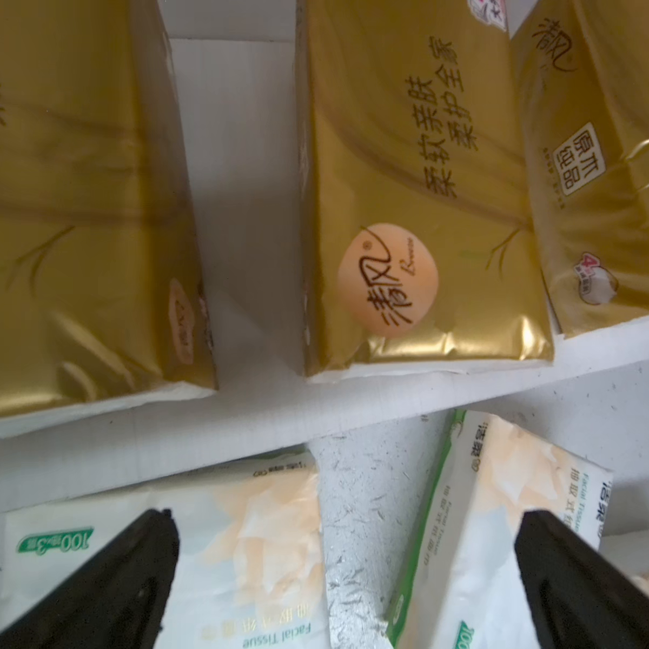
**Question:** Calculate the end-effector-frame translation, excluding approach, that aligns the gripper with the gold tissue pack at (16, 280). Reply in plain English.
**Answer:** 77 millimetres to the left and 59 millimetres up, then it's aligned.

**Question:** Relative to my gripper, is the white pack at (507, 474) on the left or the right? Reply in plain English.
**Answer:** That's right.

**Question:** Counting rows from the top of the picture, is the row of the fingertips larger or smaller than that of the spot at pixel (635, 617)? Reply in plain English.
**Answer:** The row number is smaller for the fingertips.

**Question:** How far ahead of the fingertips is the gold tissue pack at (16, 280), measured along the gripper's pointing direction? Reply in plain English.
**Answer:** 17 millimetres forward.

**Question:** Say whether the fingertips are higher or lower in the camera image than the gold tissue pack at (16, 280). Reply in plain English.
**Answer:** The fingertips are lower in the camera image.

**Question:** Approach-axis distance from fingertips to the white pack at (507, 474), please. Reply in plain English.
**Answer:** About 80 millimetres along the axis.

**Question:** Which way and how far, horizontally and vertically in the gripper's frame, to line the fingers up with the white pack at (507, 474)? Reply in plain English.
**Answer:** To line the gripper up with the white pack at (507, 474) in its own frame, it should move 87 millimetres to the right and 71 millimetres down.

